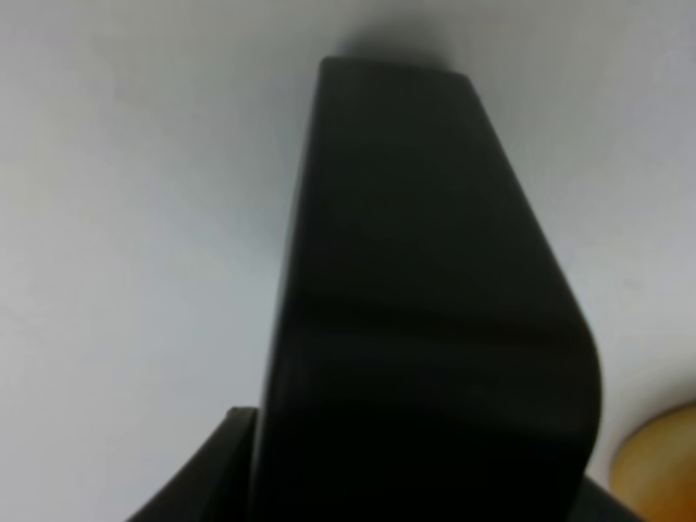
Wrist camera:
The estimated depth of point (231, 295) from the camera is 192 millimeters.
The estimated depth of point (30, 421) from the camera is 225 millimeters.
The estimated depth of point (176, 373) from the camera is 210 millimeters.
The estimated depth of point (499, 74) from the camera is 154 millimeters.
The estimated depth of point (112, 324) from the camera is 201 millimeters.
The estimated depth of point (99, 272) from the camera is 191 millimeters.
